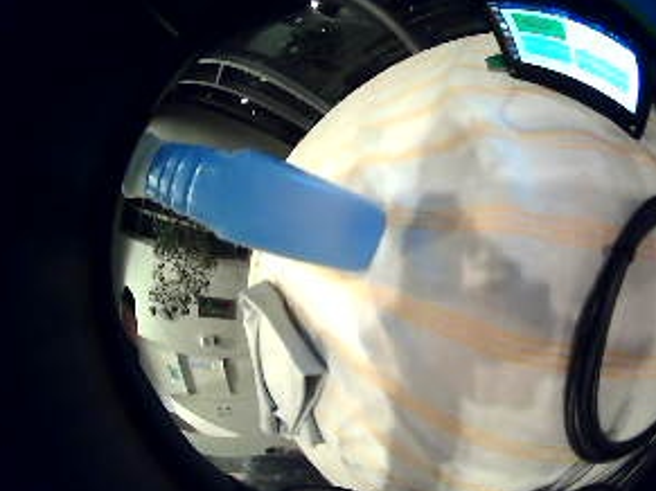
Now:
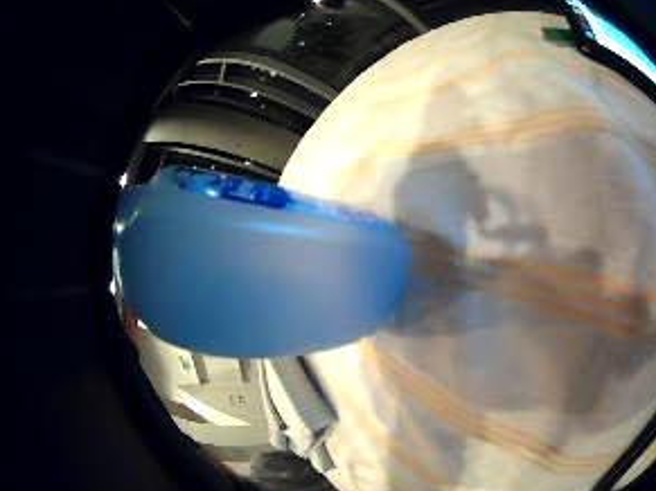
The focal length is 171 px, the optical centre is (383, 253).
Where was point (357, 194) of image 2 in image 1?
[346, 181]
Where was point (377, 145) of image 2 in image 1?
[361, 148]
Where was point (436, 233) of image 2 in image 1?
[394, 194]
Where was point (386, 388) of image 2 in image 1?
[366, 307]
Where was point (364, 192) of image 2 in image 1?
[350, 179]
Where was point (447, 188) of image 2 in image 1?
[401, 169]
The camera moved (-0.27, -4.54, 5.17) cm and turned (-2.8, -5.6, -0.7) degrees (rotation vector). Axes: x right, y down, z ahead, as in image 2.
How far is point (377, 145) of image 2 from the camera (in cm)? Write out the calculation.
In image 1: (361, 148)
Lens distortion: too large to triangulate
Depth by eye ≈ 13.0 cm
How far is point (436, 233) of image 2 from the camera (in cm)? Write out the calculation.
In image 1: (394, 194)
Lens distortion: small
Without the rotation = (394, 194) rotated by (2.8, 5.6, 0.7) degrees = (412, 184)
Shift in y = 184 − 233 = -49 px
Pixels from centre = 184 − 253 = -69 px
Depth = (focal length × move down − pixels from centre × move ahead) ÷ shift = (171 × (-4.54) − (-69) × 5.17) ÷ (-49) = (-776.34 − (-356.73)) ÷ (-49) = -419.61 ÷ (-49) = 8.6 cm
